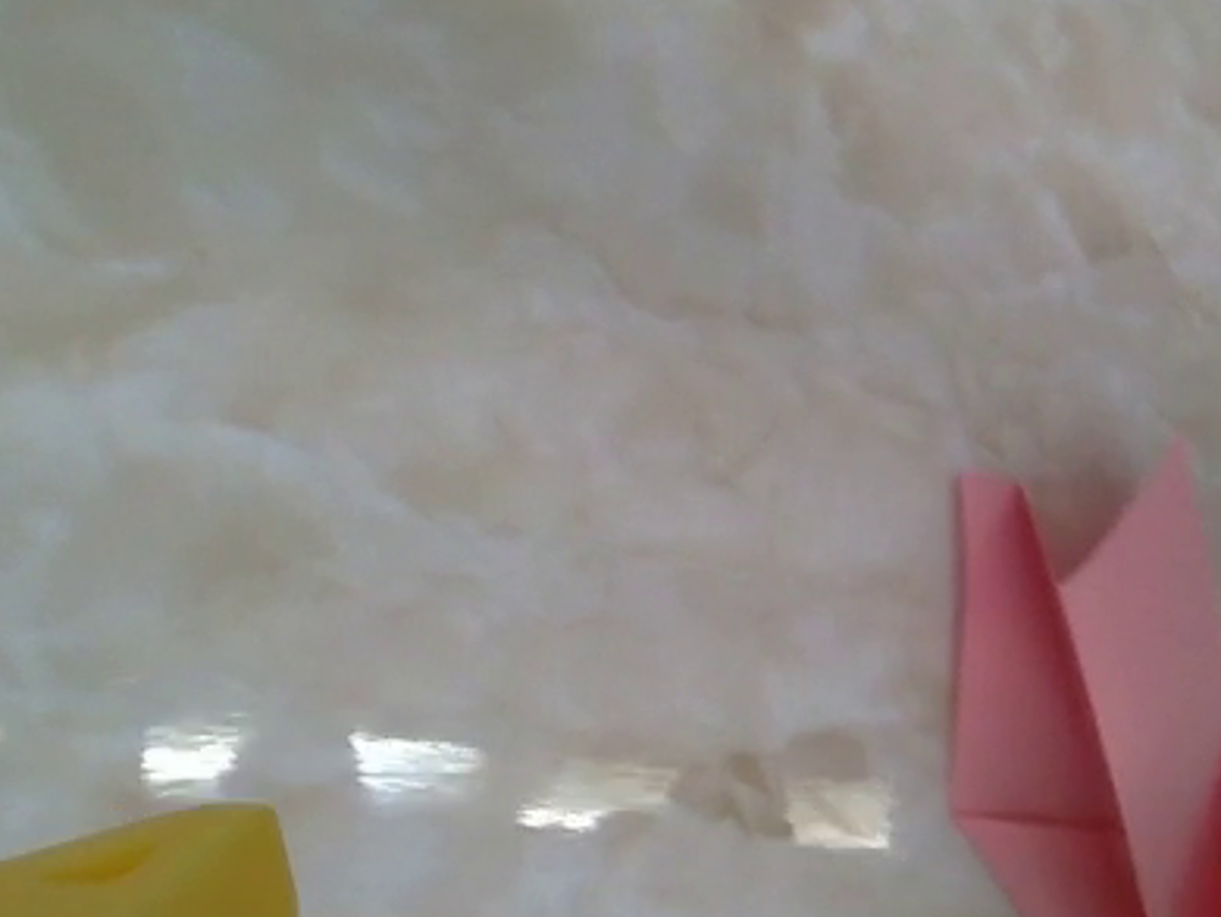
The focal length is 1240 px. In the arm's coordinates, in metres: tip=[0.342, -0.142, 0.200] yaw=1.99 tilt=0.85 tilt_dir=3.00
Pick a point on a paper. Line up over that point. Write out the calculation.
Paper: pixel (1100, 705)
Where the gripper would land: (293, 769)
Offset right in the image ≈ 0.210 m
Offset up in the image ≈ 0.015 m
Image right, in the arm's axes = (cos(yaw), sin(yaw)) = (cos(1.99), sin(1.99)) = (-0.407, 0.913)
Image up, in the arm's axes = (-sin(yaw), cos(yaw)) = (-0.913, -0.407)
Move = offset right × image right + offset up × image up = 0.210 × (-0.407, 0.913) + 0.015 × (-0.913, -0.407) = (-0.099, 0.186) m
Goal = tip + move = (0.342, -0.142) + (-0.099, 0.186) = (0.243, 0.044) m
Length of the move = √((-0.099)² + 0.186²) = 0.211 m
Lined up already (within 0.02 m)? 0.211 ≥ 0.02, so no
